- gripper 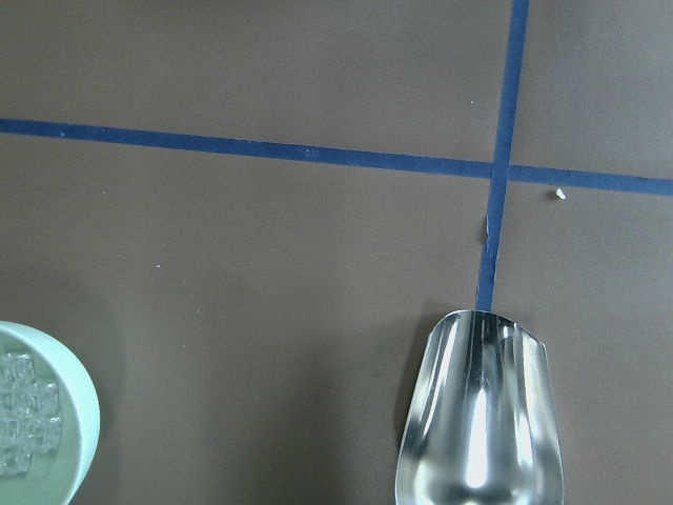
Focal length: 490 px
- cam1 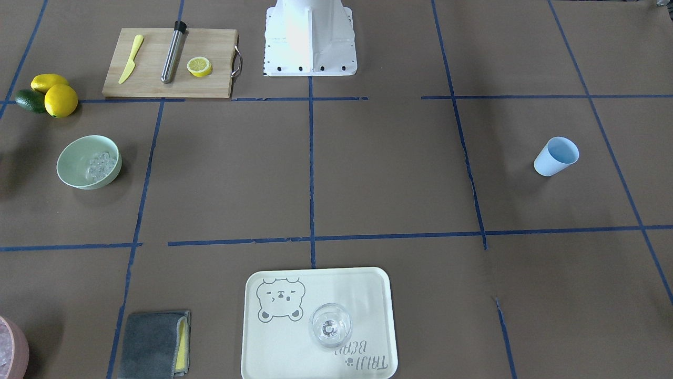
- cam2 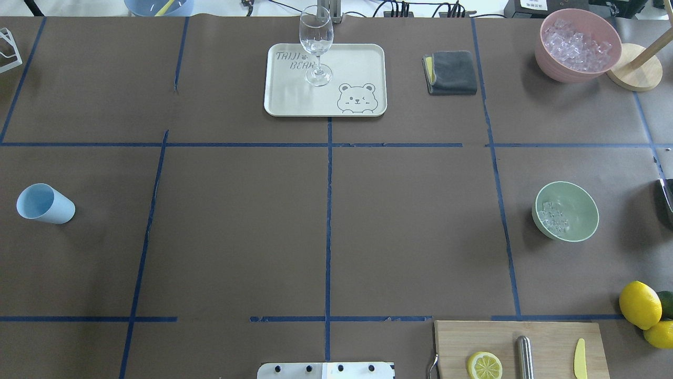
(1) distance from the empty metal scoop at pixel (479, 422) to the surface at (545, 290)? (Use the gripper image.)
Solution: 9.3 cm.
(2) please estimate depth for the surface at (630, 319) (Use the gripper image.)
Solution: 30.9 cm.
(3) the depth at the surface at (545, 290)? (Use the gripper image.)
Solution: 31.1 cm.
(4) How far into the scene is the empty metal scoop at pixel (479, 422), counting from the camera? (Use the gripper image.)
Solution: 30.0 cm.
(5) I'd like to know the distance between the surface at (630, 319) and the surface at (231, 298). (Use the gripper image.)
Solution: 25.7 cm.
